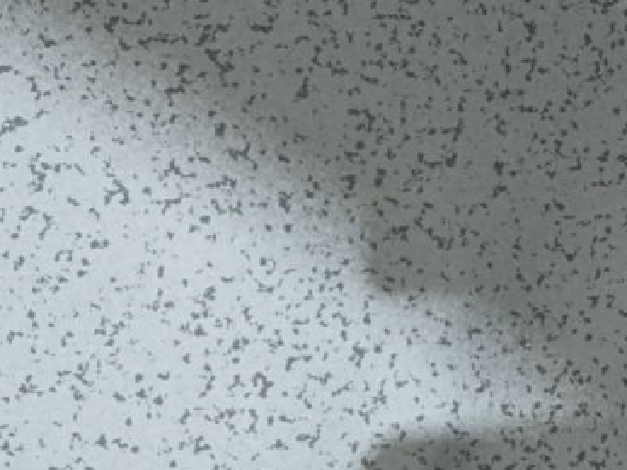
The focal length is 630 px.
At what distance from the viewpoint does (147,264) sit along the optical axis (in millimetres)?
124

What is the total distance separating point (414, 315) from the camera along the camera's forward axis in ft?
0.416

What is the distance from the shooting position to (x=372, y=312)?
4.97 inches

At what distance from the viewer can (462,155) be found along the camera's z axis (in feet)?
0.432

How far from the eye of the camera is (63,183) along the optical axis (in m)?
0.125

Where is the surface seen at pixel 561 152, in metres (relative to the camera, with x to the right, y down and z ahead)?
(0.053, -0.017, 0.133)

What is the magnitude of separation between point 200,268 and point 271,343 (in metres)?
0.021

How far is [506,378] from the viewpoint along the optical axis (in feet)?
0.414

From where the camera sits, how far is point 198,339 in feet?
0.404

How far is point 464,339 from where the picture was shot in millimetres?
127

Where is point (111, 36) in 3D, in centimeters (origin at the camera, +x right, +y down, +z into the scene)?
(-4.0, -4.0, 13.0)

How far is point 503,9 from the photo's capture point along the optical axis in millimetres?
137

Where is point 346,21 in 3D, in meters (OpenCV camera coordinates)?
(0.007, -0.044, 0.134)
